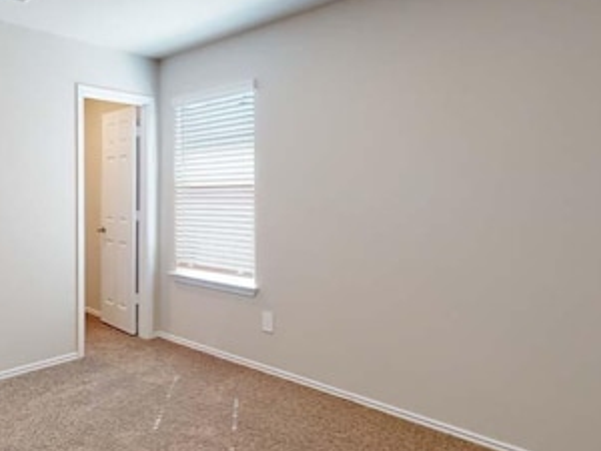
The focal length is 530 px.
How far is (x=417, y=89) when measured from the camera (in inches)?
116

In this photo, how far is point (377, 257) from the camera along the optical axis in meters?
3.16

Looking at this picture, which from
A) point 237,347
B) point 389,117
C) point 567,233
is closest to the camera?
point 567,233

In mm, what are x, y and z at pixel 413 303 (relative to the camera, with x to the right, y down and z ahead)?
(579, 417, 3039)

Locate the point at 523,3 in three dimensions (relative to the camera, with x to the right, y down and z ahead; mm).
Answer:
(1000, -1035, 2621)

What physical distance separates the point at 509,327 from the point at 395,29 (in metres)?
1.65

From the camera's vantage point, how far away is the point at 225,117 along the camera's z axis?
385cm

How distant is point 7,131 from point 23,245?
790 millimetres

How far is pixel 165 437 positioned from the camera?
265 cm

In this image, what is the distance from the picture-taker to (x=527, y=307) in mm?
2697

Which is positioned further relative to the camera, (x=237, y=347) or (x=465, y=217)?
(x=237, y=347)

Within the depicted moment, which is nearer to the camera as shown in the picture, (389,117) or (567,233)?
(567,233)

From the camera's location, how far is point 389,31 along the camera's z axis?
3030 mm

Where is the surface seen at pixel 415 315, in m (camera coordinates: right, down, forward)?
(0.59, 0.48, 3.04)

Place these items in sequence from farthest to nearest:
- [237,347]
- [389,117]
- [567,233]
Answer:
[237,347]
[389,117]
[567,233]

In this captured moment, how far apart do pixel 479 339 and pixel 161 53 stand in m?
3.04

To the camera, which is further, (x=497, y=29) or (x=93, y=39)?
(x=93, y=39)

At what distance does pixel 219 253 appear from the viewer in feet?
13.1

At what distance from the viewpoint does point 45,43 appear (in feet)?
11.1

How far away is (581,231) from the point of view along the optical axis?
255 centimetres

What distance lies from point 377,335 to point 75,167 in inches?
94.1

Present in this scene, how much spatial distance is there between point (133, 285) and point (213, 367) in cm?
117

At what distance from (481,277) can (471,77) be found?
3.26 ft
